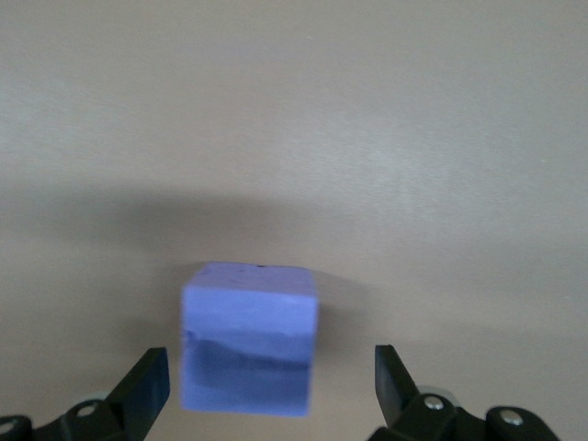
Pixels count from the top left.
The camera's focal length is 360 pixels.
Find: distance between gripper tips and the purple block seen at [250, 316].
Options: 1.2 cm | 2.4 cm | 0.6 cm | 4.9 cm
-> 2.4 cm
